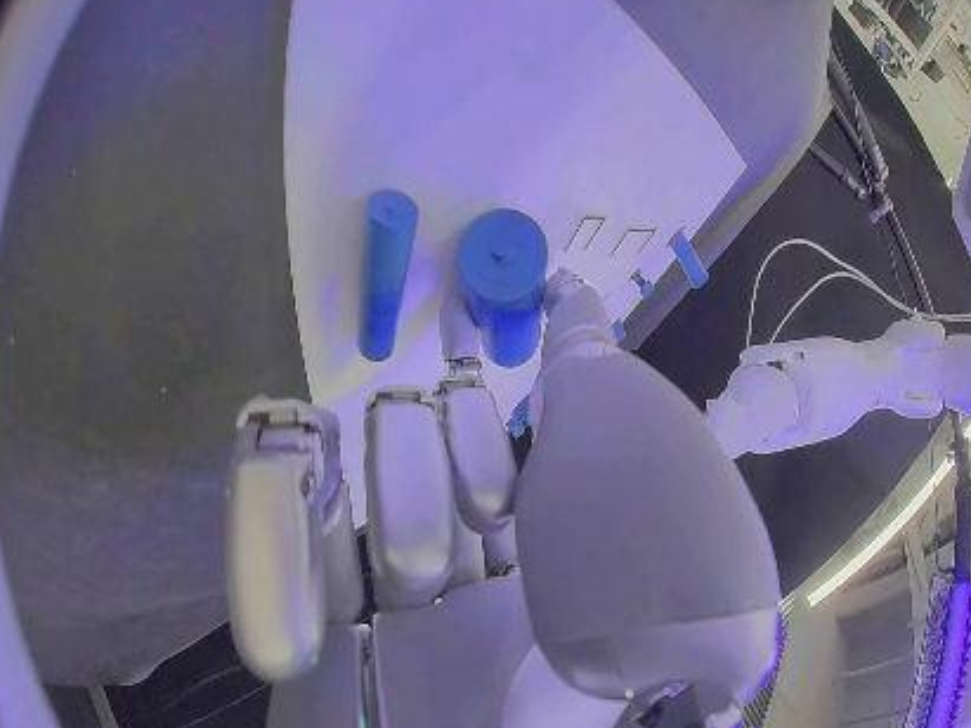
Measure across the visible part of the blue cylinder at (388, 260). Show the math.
Physical size ~ 4.7 cm
Edges: (383, 358), (393, 193)
Size in the image = sqrt((393 - 383)**2 + (358 - 193)**2) = 165 px
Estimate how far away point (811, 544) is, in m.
0.80
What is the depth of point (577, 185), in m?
0.13
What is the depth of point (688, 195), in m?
0.22
